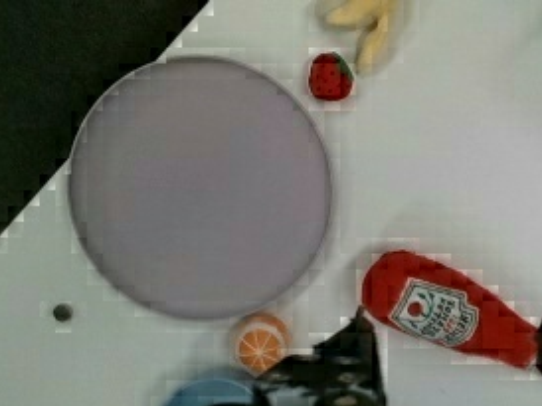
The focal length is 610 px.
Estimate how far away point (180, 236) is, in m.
0.545
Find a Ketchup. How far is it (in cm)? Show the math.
Position in the image: (424, 300)
Edge pixels: (439, 344), (466, 275)
Size in pixels = sqrt((466 - 439)^2 + (344 - 275)^2) = 74 px
Real size ≈ 6.4 cm
Distance = focal length * real size / size in pixels = 610 * 6.4 / 74 = 52.8 cm
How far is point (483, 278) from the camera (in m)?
0.572
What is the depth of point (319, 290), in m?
0.569
